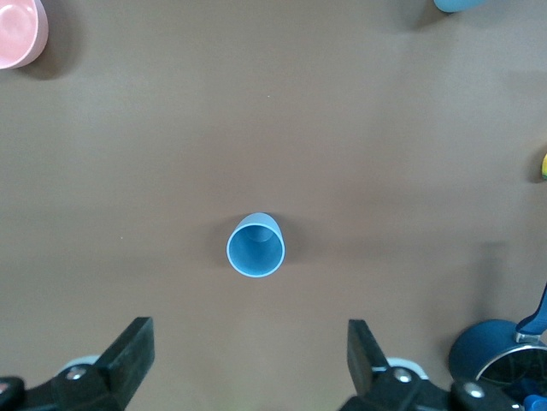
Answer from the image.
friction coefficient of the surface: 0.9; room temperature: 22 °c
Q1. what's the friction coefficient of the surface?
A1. 0.9

Q2. Where along the depth axis is the pink bowl @ (17, 29), counting from the camera? Tell me briefly.
A2. That's 0.476 m.

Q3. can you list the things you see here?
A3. blue cup, pink bowl, dark blue pan, gripper fingers, partly visible blue and yellow items

Q4. distance point (202, 342) and the pink bowl @ (17, 29)
Tell me briefly.
A4. Straight line: 0.573 m.

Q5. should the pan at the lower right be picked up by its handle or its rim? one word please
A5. handle

Q6. Ranking point (97, 56) and point (367, 285) by distance from the camera, which comes out farther? Tell me briefly.
A6. Point (367, 285) lies farther out.

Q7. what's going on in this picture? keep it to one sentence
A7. a robot gripper's two black fingers reach in from the bottom over a plain greyish surface, with a few household items scattered around.

Q8. Checking: how far is point (73, 270) from my camera right now? Tell me briefly.
A8. Point (73, 270) sits about 0.568 m away.

